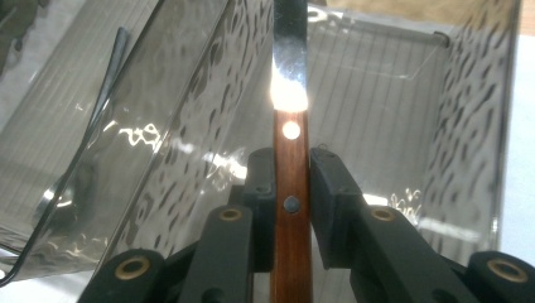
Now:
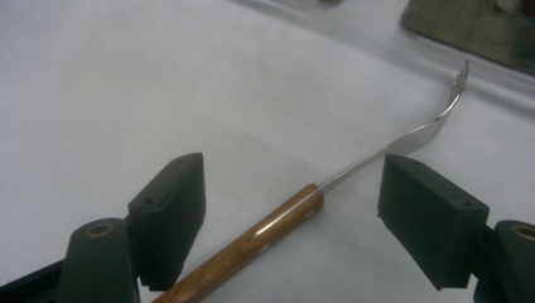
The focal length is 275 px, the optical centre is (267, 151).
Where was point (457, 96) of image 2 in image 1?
out of view
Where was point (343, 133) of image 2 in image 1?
out of view
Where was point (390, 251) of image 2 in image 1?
out of view
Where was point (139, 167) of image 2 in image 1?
out of view
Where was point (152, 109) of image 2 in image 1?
out of view
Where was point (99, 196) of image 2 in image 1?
out of view
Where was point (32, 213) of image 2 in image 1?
out of view
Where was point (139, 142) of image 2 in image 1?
out of view
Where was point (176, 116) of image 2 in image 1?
out of view
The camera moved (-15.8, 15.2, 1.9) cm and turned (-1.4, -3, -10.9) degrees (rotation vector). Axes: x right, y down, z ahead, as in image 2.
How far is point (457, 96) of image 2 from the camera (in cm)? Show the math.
Same point in image 1: out of view, so can't triangulate
Depth by eye ~ 15.3 cm
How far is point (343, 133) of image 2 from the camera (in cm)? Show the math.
Same point in image 1: out of view, so can't triangulate
Depth by eye ~ 15.4 cm
